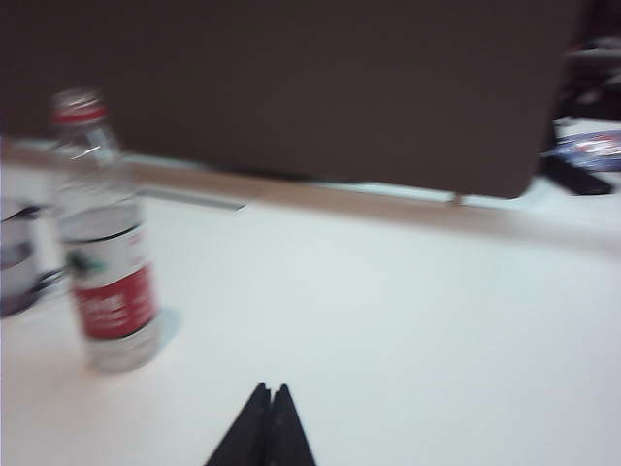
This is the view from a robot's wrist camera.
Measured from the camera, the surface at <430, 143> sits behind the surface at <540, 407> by 32.2cm.
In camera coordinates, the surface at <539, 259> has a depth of 55.5cm.
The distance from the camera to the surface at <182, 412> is 34.7cm.
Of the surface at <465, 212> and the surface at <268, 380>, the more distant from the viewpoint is the surface at <465, 212>.
